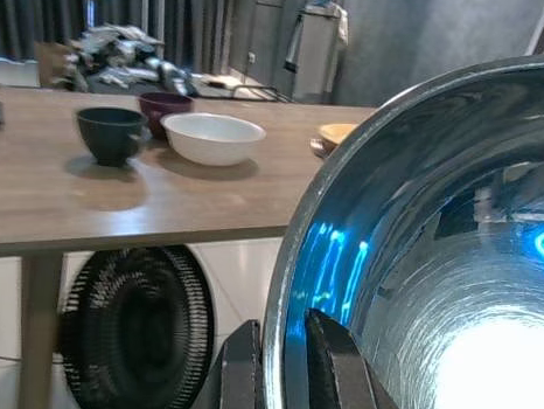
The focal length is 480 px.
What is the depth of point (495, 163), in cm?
13.1
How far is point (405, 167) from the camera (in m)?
0.118
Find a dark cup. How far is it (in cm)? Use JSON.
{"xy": [158, 105], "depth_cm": 74.5}
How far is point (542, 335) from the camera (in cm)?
12.9
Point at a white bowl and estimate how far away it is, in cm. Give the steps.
Position in the image: (196, 138)
Endpoints: (167, 134), (256, 144)
Size in the image = sqrt((256 - 167)^2 + (144 - 134)^2) = 90 px
True size: about 12.6 cm
Depth = focal length * true size / size in the image = 480 * 12.6 / 90 = 67.2 cm
